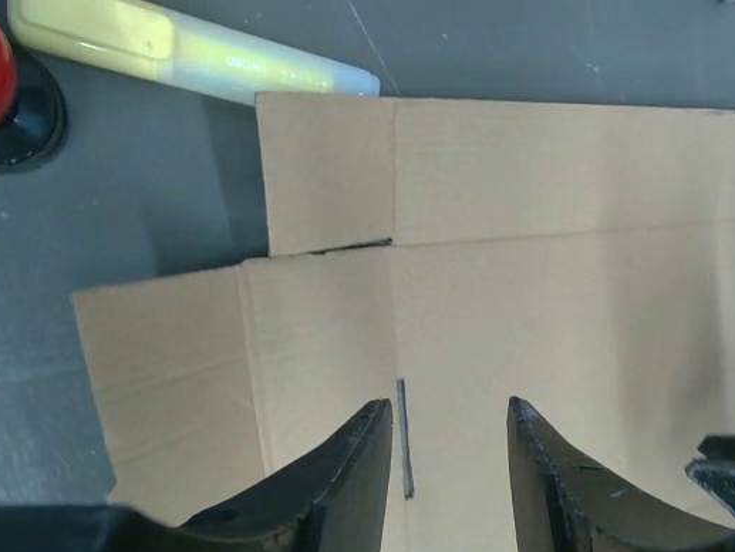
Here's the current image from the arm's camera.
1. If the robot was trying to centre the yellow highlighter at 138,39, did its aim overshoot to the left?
no
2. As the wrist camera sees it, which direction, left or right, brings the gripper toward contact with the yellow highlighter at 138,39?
left
